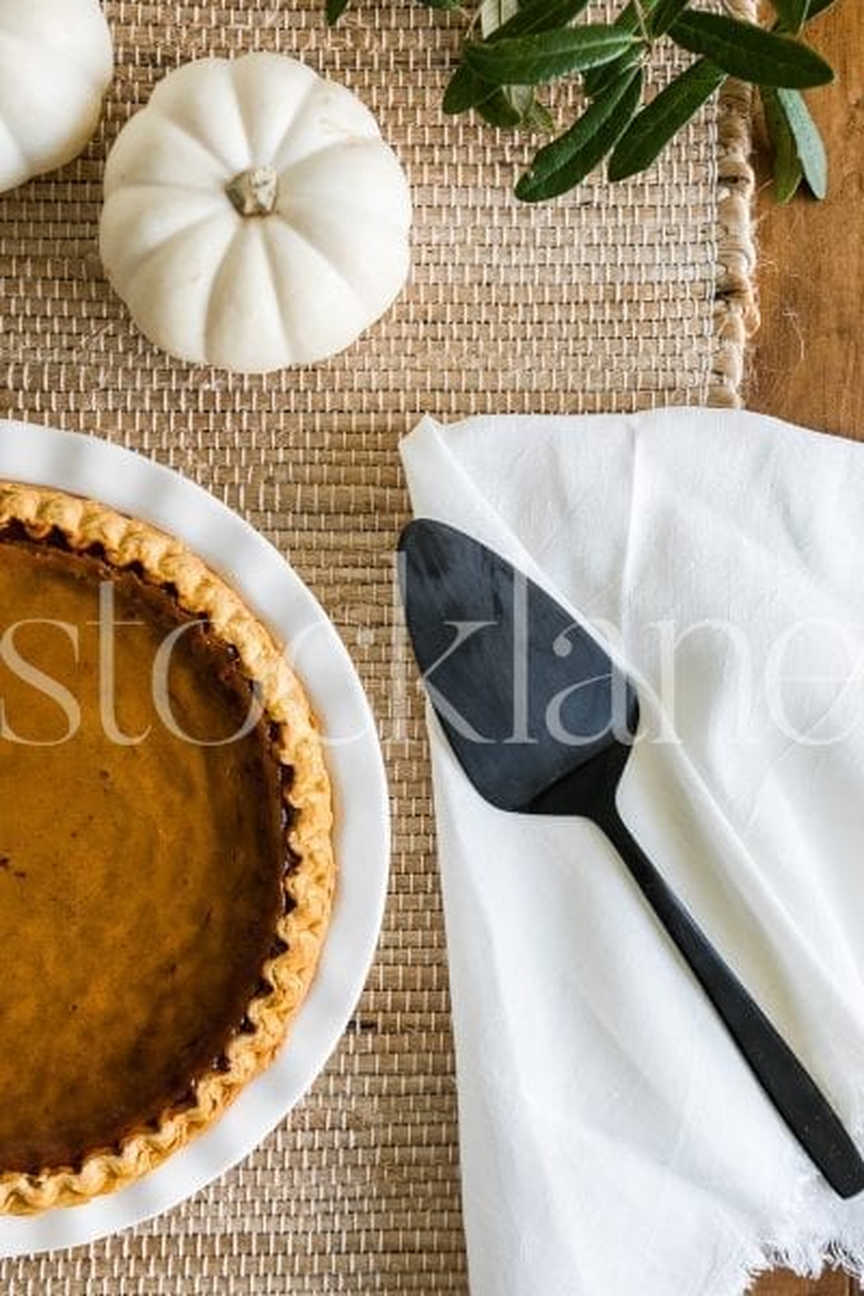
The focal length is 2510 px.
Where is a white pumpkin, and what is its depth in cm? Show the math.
Position in the image: (253, 214)
Edge pixels: (199, 61), (307, 361)
Apparent size = √((307 − 199)² + (361 − 61)²) = 319 px
Physical size ≈ 9.9 cm
Distance = focal length × physical size ÷ apparent size = 2510 × 9.9 ÷ 319 = 77.9 cm
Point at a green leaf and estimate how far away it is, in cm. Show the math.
Position in the image: (547, 55)
Edge pixels: (469, 65), (636, 39)
Apparent size = √((636 − 469)² + (65 − 39)²) = 169 px
Physical size ≈ 5.1 cm
Distance = focal length × physical size ÷ apparent size = 2510 × 5.1 ÷ 169 = 75.7 cm
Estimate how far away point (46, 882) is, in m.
0.768
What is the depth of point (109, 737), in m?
0.768
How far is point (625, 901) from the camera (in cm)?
81.9
